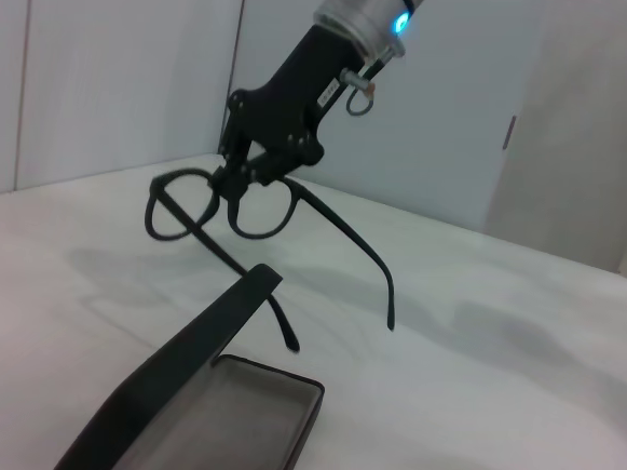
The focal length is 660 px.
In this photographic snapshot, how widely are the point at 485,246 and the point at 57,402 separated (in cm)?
58.6

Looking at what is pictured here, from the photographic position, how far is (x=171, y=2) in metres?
0.742

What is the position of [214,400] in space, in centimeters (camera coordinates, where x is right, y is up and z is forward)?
(-5.6, -9.3, 36.8)

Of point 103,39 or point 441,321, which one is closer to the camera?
point 441,321

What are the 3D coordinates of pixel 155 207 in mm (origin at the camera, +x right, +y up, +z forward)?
(-158, 27, 662)

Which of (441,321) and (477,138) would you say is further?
(477,138)

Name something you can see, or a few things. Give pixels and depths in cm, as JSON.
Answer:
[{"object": "case", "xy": [214, 427], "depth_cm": 34.4}]

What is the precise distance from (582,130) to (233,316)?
1.500 metres

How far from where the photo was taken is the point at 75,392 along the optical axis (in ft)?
1.146

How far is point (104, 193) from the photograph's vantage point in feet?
2.185

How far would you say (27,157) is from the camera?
610 mm

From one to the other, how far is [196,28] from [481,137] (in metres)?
0.379

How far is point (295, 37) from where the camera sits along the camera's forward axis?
2.900 ft

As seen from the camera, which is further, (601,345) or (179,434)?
(601,345)

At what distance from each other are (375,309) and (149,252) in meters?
0.195

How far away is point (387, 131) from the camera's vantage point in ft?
2.857

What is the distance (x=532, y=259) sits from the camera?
2.637ft

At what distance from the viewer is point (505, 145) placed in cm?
83.6
